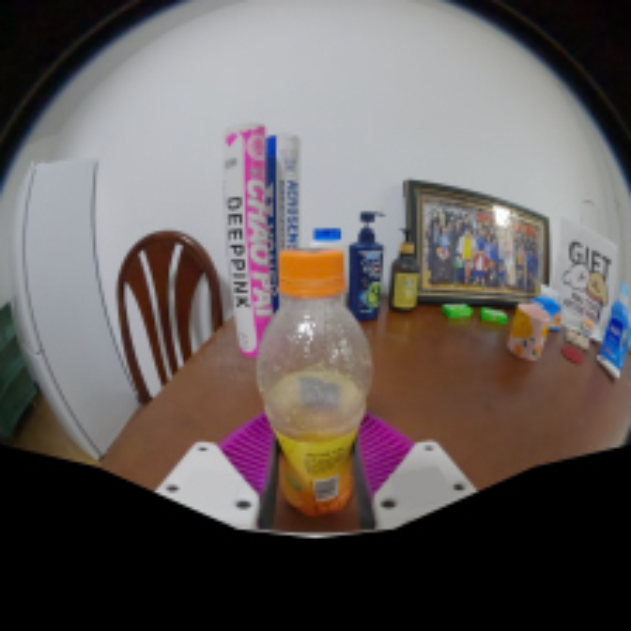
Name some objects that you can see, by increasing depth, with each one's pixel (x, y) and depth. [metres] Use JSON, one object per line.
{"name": "pink cylindrical tube", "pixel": [243, 184], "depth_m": 0.314}
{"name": "blue toothpaste tube", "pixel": [283, 153], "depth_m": 0.371}
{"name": "dark blue pump bottle", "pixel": [364, 254], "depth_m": 0.499}
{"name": "green block", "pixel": [488, 314], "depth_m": 0.542}
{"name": "brown pump bottle", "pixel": [404, 269], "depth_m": 0.558}
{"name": "green block", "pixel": [454, 311], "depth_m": 0.566}
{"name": "framed group photo", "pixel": [469, 246], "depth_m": 0.613}
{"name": "brown wooden chair", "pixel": [195, 266], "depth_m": 0.645}

